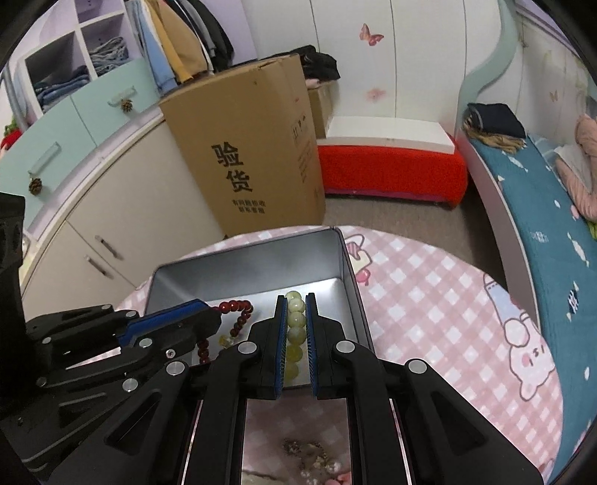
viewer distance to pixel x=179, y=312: 4.5 inches.
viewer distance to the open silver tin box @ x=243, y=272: 6.9 inches.
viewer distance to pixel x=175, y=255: 33.7 inches.
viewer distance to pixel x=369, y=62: 34.1 inches.
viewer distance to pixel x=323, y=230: 5.7 inches.
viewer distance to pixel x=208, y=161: 30.8 inches.
